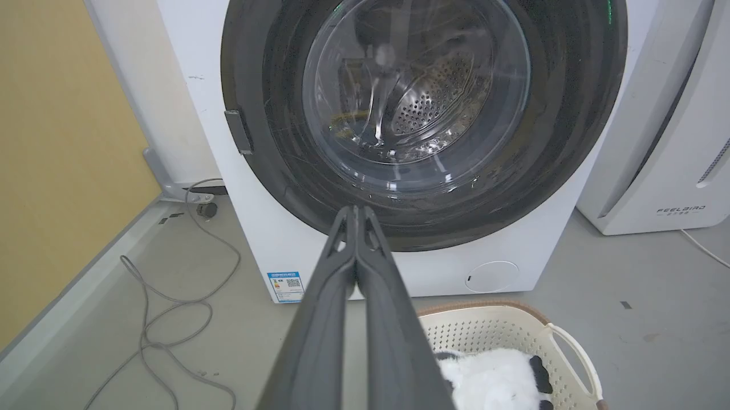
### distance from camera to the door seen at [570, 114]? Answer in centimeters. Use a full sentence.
Looking through the camera, the door seen at [570, 114] is about 34.5 cm away.

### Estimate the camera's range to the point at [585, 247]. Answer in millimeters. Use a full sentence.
The point at [585, 247] is at a depth of 758 mm.

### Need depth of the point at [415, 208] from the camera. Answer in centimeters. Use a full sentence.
The distance between the lens and the point at [415, 208] is 46.0 cm.

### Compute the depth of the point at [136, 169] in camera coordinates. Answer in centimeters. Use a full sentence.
Measured from the camera, the point at [136, 169] is 91.6 cm away.

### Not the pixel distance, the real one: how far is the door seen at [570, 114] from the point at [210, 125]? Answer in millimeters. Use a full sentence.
A straight line from the door seen at [570, 114] to the point at [210, 125] would be 489 mm long.

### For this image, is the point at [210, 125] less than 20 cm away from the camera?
Nope

